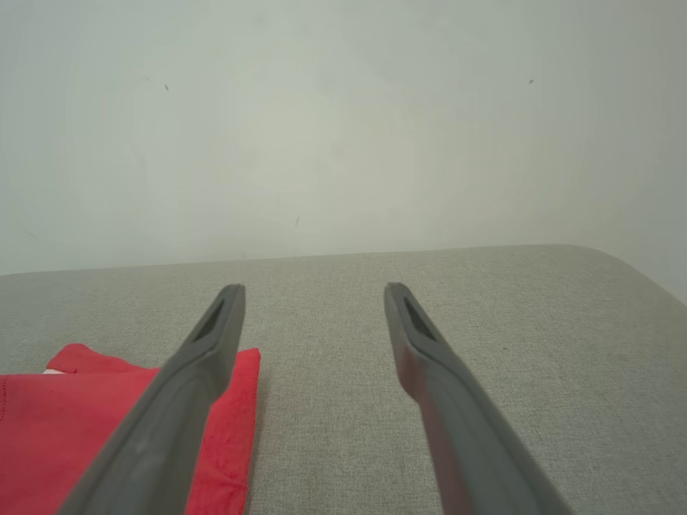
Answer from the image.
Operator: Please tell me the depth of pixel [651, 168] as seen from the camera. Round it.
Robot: Around 55 cm.
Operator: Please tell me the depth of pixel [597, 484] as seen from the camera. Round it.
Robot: Around 21 cm.
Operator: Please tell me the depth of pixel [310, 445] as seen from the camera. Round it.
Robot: Around 24 cm.
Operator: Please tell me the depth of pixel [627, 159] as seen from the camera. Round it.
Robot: Around 55 cm.
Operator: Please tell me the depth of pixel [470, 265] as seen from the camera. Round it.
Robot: Around 44 cm.
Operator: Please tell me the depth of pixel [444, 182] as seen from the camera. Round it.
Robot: Around 58 cm.
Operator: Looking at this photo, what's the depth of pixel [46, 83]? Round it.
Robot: Around 54 cm.
